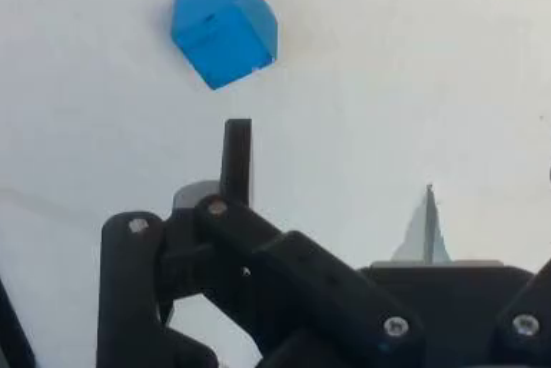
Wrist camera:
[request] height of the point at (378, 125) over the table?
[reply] approx. 0.0 cm
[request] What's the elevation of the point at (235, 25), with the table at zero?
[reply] approx. 5.2 cm
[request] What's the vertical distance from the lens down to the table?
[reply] approx. 52.1 cm
